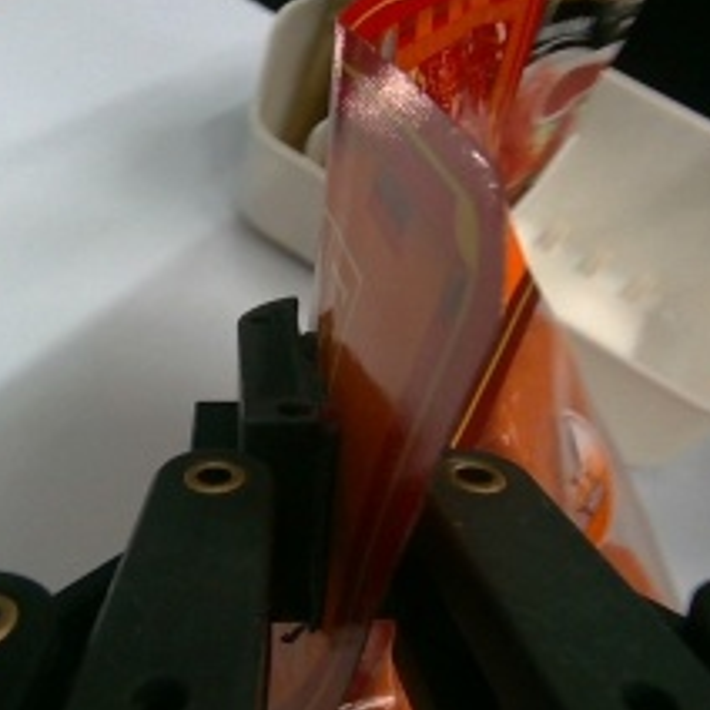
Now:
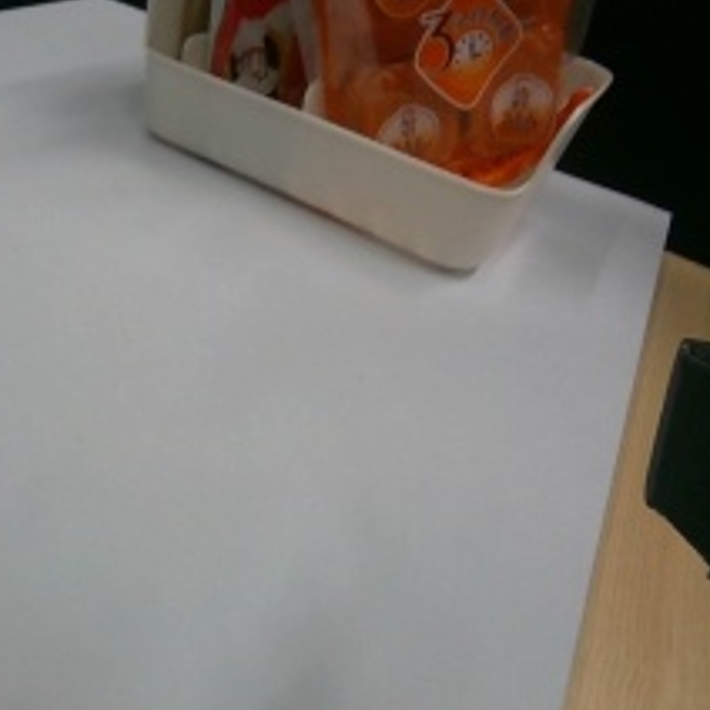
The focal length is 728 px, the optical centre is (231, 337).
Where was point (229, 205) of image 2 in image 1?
hidden
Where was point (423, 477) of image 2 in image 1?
out of view
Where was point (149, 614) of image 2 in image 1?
out of view
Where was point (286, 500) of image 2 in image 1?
out of view
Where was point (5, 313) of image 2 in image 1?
hidden
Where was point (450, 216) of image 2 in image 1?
[646, 420]
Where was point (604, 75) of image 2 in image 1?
out of view
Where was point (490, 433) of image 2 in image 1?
out of view
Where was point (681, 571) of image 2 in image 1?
out of view
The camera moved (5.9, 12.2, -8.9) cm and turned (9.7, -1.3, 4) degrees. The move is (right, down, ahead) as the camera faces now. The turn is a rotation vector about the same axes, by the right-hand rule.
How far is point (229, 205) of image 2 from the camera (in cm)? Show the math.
Match in image 1: hidden, so can't triangulate
Depth by eye ~ 37.9 cm
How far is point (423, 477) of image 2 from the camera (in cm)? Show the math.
Match in image 1: out of view, so can't triangulate
Depth by eye ~ 24.9 cm
